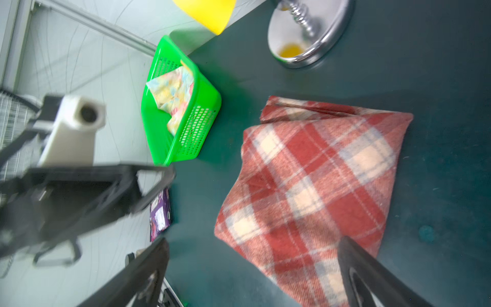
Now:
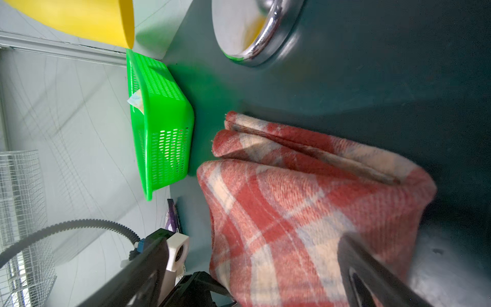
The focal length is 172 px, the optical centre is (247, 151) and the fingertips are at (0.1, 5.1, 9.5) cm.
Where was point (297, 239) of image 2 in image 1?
[338, 159]
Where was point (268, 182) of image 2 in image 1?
[324, 123]
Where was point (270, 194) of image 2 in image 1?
[325, 129]
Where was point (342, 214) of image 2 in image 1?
[374, 128]
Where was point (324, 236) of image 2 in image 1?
[359, 148]
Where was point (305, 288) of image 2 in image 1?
[344, 187]
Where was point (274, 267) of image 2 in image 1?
[315, 187]
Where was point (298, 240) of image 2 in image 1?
[339, 159]
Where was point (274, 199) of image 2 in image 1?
[327, 131]
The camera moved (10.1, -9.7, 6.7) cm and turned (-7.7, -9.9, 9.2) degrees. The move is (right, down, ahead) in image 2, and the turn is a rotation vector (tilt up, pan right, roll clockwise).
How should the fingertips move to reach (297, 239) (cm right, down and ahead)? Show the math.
Same point in image 1: (338, 159)
Lens distortion: small
Without the rotation = (338, 159) rotated by (7.7, 9.9, -9.2) degrees = (379, 116)
Parallax in y = 116 - 239 = -123 px
Pixels from centre = 116 - 151 = -35 px
Depth = (focal length × move down - pixels from centre × move ahead) / parallax = (172 × (-9.7) - (-35) × 6.7) / (-123) = (-1668.4 - (-234.5)) / (-123) = -1433.9 / (-123) = 11.7 cm
Right of the camera ≈ 3.4 cm
Down from the camera ≈ 5.6 cm
From the fingertips = (right, down, depth) - fingertips = (3.4, 5.6, 11.7) - (0.1, 5.1, 9.5) = (3.3, 0.5, 2.2) cm
If I closed now, would that point be between the fingertips? no
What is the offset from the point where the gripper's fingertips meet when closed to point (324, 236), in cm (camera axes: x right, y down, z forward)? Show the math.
Same point in image 1: (359, 148)
Lens distortion: small
Without the rotation = (359, 148) rotated by (7.7, 9.9, -9.2) degrees = (406, 99)
Parallax in y = 99 - 236 = -137 px
Pixels from centre = 99 - 151 = -52 px
Depth = (focal length × move down - pixels from centre × move ahead) / parallax = (172 × (-9.7) - (-52) × 6.7) / (-137) = (-1668.4 - (-348.4)) / (-137) = -1320 / (-137) = 9.6 cm
Right of the camera ≈ 4.3 cm
Down from the camera ≈ 4.4 cm
From the fingertips = (right, down, depth) - fingertips = (4.3, 4.4, 9.6) - (0.1, 5.1, 9.5) = (4.2, -0.7, 0.1) cm
If I closed now, would that point be between the fingertips? maybe
